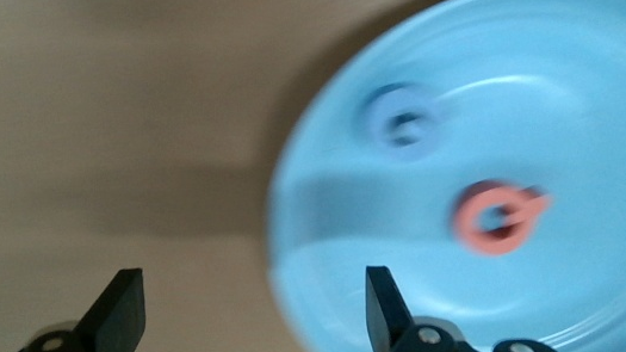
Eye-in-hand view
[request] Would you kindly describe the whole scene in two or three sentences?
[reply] A round, light blue plate or shallow dish fills much of the right side, resting on a plain brownish surface. Two small ring-shaped objects, one coral red and one pale blue, lie on it. Two dark gripper fingers reach into view from the bottom, and a soft shadow falls across the surface on the left.
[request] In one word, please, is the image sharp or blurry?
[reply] Blurry
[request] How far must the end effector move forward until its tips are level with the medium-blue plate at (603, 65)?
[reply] 2.0 cm ahead.
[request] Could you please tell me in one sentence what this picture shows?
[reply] A blue plate holding a reddish ring-shaped object and a bluish ring-shaped object sits on a brownish surface, with black gripper fingers at the bottom edge.
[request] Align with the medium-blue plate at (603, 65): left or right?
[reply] Easy: right.
